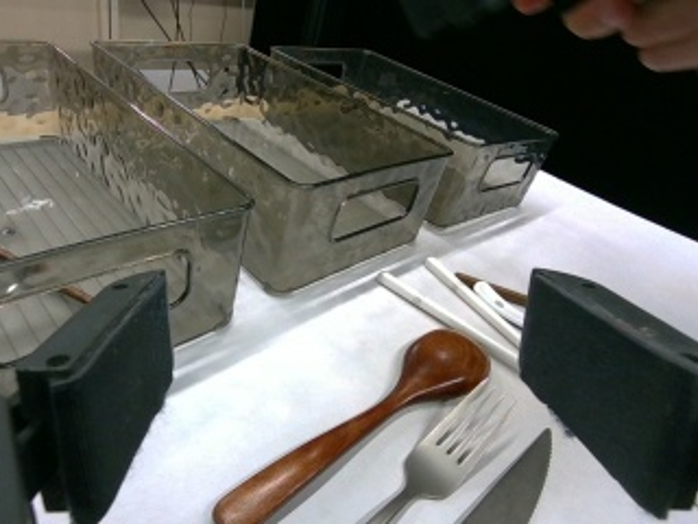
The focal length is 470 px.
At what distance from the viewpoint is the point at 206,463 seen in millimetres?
187

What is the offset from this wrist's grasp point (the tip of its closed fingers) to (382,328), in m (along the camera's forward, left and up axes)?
(0.173, -0.019, -0.033)

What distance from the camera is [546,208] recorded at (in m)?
0.508

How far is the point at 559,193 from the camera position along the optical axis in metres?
0.553

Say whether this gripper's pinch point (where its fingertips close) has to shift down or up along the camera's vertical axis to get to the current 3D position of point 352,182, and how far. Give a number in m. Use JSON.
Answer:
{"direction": "up", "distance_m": 0.051}

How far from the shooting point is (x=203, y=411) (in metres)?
0.207

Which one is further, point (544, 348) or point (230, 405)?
point (230, 405)

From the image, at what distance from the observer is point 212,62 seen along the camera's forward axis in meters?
0.458

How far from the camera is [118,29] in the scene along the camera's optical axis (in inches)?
36.26

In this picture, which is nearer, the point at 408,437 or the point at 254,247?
the point at 408,437

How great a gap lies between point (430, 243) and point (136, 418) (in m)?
0.333

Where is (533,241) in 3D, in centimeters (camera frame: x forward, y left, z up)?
(43.7, -16.3, 1.9)

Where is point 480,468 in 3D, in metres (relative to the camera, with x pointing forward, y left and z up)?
(0.223, -0.060, -0.095)

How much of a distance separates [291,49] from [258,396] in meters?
0.420

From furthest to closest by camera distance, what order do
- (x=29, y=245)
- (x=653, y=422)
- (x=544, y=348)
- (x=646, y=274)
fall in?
(x=646, y=274) → (x=29, y=245) → (x=544, y=348) → (x=653, y=422)

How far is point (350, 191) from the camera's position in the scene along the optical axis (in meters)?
0.269

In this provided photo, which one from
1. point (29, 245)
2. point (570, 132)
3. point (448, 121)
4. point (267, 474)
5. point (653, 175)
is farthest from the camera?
point (570, 132)

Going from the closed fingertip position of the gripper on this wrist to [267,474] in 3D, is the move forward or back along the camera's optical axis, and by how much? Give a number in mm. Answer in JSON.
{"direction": "forward", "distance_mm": 71}

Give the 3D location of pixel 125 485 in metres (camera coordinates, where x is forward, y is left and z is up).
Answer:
(0.172, 0.085, -0.085)

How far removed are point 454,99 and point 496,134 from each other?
2.48 inches

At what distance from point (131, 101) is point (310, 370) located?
247 mm

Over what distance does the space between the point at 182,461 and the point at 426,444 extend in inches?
4.33

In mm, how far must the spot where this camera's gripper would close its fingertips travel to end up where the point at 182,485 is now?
122

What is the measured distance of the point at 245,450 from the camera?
0.645 ft

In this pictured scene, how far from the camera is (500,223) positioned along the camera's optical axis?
45.1 centimetres

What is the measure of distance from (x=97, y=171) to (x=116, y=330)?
1.040ft
